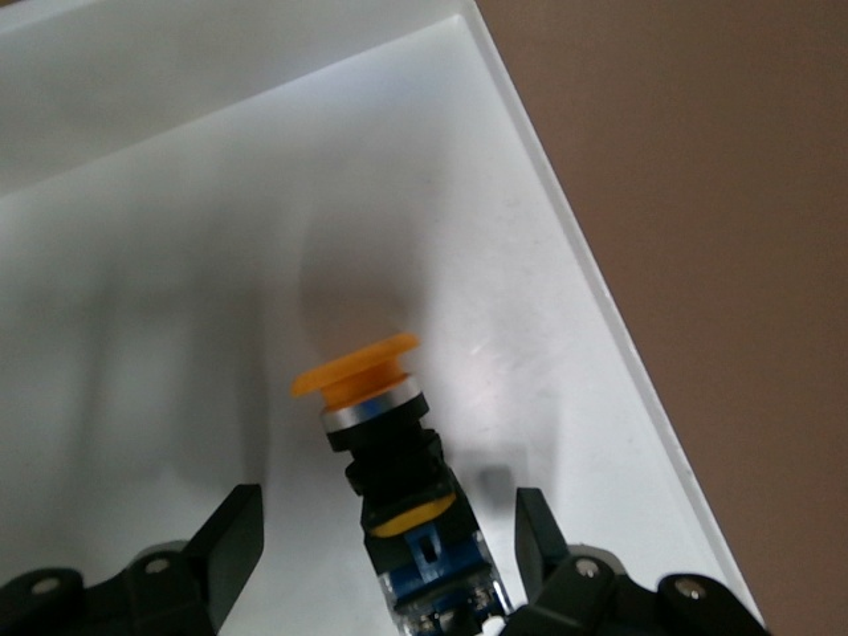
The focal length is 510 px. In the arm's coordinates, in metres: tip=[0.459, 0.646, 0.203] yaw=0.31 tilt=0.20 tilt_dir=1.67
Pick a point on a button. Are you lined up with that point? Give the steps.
Button: at (391, 492)
Spot straight below the gripper: (393, 506)
Offset right in the image ≈ 0.000 m
Offset up in the image ≈ 0.013 m
Image right, in the arm's axes = (cos(yaw), sin(yaw)) = (cos(0.31), sin(0.31)) = (0.952, 0.305)
Image up, in the arm's axes = (-sin(yaw), cos(yaw)) = (-0.305, 0.952)
Move = offset right × image right + offset up × image up = 0.000 × (0.952, 0.305) + 0.013 × (-0.305, 0.952) = (-0.004, 0.012) m
Target = tip + move = (0.459, 0.646) + (-0.004, 0.012) = (0.455, 0.658) m
Length of the move = √((-0.004)² + 0.012²) = 0.013 m
Lined up (within 0.02 m)? 0.013 < 0.02, so yes
